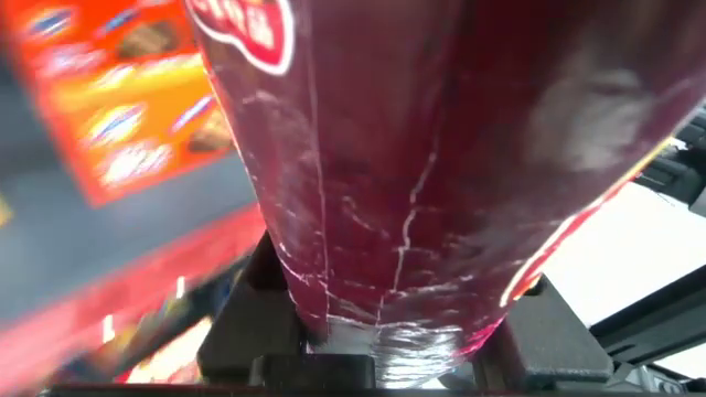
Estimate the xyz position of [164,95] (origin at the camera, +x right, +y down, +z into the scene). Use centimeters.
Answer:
(-16.8, -9.6, 31.8)

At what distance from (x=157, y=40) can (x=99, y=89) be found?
21.6 centimetres

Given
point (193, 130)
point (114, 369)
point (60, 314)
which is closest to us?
point (60, 314)

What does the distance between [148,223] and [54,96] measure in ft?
0.392

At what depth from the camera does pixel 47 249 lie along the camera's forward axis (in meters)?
0.289

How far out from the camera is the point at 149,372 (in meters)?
0.513

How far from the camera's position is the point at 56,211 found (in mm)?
313

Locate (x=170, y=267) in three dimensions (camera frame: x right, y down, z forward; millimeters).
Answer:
(-170, 58, 333)

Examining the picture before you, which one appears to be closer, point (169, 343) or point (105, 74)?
point (105, 74)

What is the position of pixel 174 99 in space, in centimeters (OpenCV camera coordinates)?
(-16.4, -9.5, 32.8)

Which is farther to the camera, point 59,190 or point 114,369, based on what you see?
point 114,369

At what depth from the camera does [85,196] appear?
1.079ft

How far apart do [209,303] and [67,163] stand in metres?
0.319

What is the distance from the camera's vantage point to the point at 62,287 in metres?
0.273

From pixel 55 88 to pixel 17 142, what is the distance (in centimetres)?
13.0

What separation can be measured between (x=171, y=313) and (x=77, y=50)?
0.382 metres

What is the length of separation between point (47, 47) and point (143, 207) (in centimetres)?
21.8

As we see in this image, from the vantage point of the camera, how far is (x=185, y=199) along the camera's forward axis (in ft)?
1.154

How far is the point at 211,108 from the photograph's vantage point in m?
0.361

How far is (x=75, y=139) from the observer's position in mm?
293

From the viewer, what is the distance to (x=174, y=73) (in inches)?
12.53

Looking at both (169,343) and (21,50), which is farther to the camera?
(169,343)

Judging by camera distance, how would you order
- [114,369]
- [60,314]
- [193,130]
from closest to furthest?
1. [60,314]
2. [193,130]
3. [114,369]
